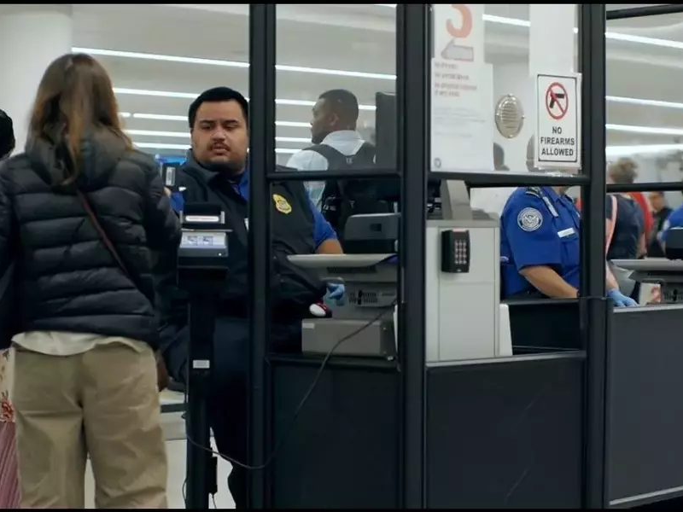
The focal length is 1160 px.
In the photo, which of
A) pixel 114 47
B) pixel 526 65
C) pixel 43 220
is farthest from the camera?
pixel 114 47

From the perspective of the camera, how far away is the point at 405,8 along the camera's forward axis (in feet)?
10.3

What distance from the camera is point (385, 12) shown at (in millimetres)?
9635

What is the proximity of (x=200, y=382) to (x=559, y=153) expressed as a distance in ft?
4.23

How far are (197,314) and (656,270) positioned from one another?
1.89m

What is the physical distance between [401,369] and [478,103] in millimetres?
783

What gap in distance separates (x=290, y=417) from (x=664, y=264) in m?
1.78

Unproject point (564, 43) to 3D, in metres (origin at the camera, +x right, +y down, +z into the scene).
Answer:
(0.68, -0.65, 3.55)

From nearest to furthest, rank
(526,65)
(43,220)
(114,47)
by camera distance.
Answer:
(43,220) → (526,65) → (114,47)

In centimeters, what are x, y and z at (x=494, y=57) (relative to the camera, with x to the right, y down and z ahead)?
(121, -157, 920)

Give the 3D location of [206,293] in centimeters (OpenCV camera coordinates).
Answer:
(-40, 11, 343)

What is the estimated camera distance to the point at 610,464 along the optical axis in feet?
11.7

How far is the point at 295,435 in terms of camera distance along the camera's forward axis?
3335 millimetres

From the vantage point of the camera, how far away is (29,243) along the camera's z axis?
3.06 metres

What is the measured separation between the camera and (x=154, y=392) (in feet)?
10.6

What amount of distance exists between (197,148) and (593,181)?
1.30 meters

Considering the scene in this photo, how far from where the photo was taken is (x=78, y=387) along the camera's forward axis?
10.3ft

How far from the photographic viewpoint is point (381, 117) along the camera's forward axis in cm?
330

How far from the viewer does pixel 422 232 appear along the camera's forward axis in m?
3.13

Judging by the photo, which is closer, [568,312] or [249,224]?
[249,224]

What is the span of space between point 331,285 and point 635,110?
11547 mm

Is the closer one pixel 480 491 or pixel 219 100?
pixel 480 491

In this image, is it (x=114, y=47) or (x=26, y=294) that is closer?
(x=26, y=294)
